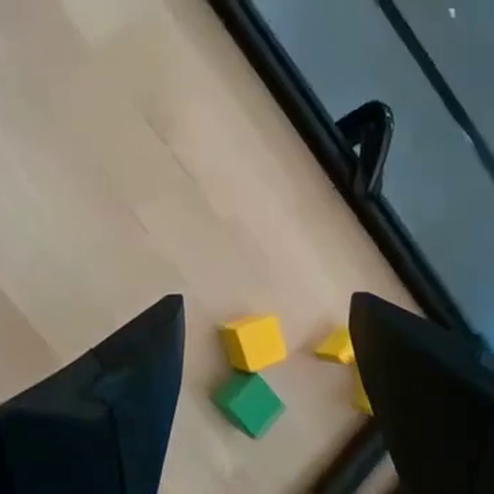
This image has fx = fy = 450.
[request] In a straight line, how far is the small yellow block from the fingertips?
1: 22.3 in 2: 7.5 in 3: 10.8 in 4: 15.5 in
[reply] 2
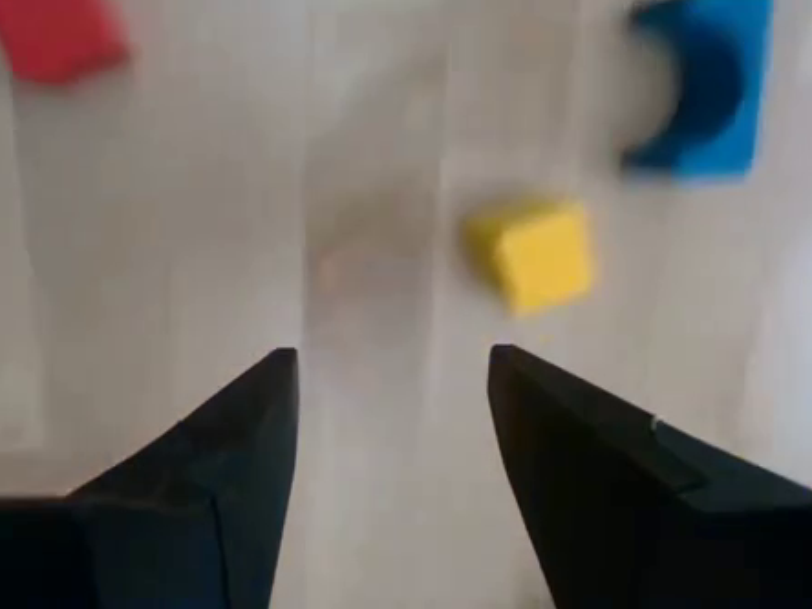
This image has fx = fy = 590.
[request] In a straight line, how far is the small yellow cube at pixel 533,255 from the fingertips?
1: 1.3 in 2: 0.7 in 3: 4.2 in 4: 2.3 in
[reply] 3
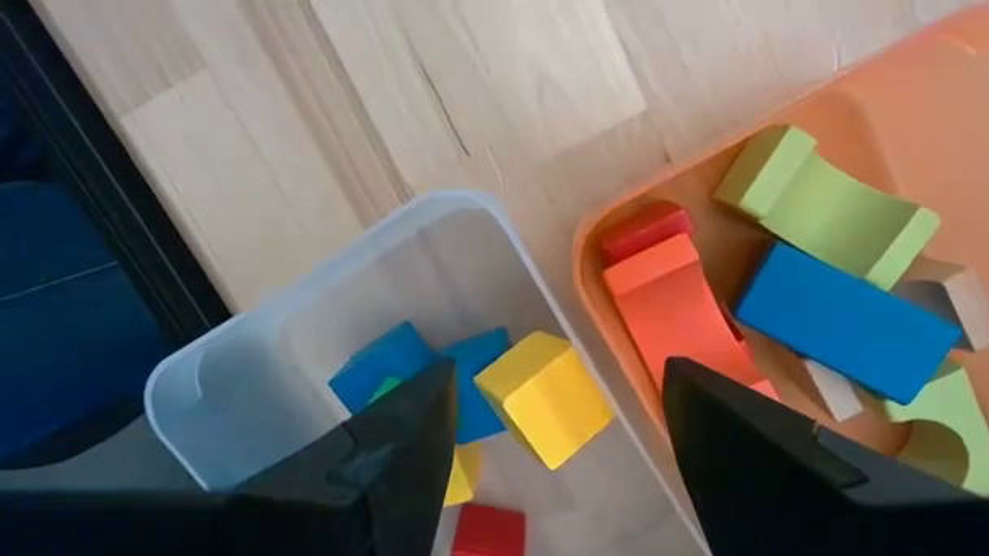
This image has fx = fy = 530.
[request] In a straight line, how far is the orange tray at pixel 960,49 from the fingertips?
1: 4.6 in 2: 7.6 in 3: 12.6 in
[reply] 2
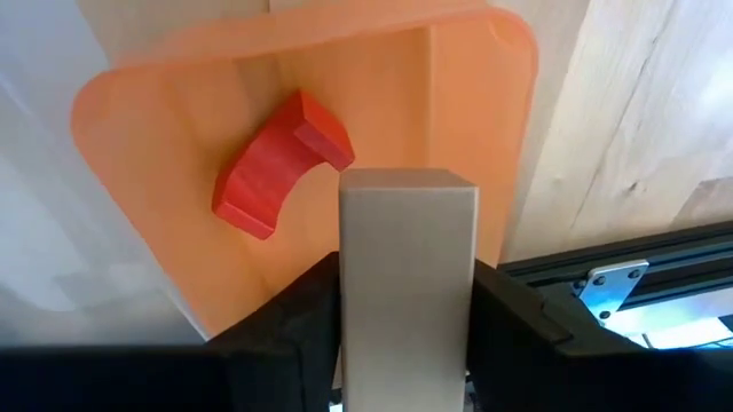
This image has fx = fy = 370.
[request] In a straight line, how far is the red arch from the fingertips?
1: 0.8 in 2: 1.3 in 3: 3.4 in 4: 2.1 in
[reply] 3
